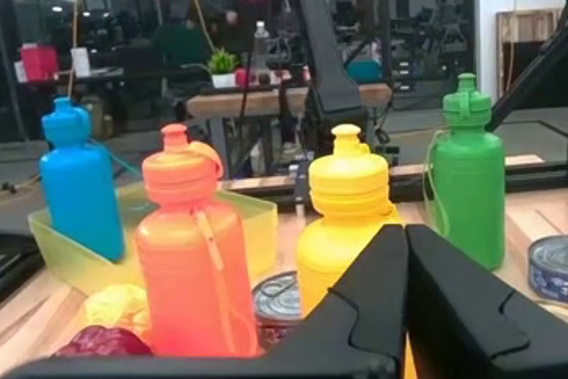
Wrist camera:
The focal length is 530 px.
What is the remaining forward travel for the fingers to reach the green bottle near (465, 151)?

39.4cm

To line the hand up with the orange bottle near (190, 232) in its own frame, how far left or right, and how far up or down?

Left 12.4cm and down 11.0cm

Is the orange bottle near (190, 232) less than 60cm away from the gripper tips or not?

Yep

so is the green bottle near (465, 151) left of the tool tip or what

Nope

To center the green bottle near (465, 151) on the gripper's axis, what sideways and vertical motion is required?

Right 9.0cm and down 11.7cm

